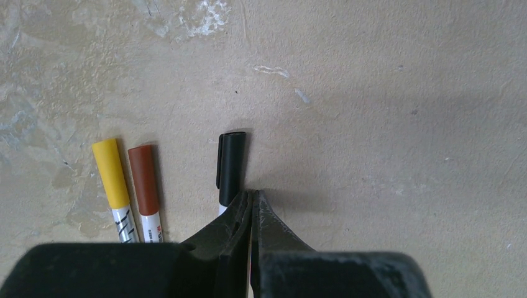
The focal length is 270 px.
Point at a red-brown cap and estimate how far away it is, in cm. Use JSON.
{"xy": [140, 153], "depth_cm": 14.3}
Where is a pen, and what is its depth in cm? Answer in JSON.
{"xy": [105, 148], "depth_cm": 14.6}
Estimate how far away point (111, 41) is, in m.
0.137
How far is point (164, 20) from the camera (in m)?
0.130
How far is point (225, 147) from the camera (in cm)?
13.8
